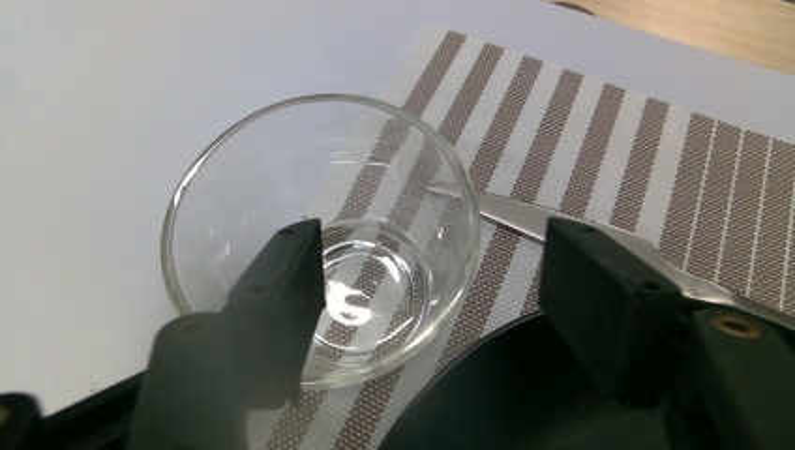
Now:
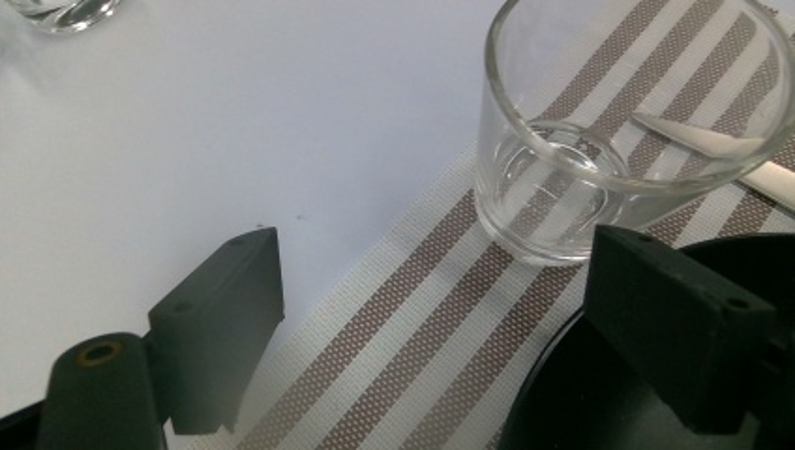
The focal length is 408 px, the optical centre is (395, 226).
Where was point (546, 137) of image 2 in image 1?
[348, 236]
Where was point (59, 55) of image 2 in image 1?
out of view
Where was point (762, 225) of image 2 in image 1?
hidden
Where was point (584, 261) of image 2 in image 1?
[404, 363]
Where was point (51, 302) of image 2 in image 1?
out of view
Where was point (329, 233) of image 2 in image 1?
hidden
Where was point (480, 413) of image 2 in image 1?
out of view
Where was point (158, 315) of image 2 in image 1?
on the gripper
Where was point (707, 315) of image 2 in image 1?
on the gripper
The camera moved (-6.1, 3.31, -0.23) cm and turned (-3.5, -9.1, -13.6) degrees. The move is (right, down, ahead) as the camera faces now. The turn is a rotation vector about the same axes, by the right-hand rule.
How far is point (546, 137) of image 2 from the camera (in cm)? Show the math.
Match in image 1: (348, 236)
Lens distortion: small
Without the rotation = (348, 236) rotated by (3.5, 9.1, 13.6) degrees = (414, 208)
Shift in x = 414 - 546 = -132 px
Pixels from centre = 414 - 395 = 19 px
Depth = (focal length * move right - pixels from centre * move ahead) / shift = (408 * (-6.1) - 19 * (-0.23)) / (-132) = (-2488.8 - (-4.37)) / (-132) = -2484.43 / (-132) = 18.8 cm
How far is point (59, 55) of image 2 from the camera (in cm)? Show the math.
Match in image 1: out of view, so can't triangulate
Depth: about 23.3 cm
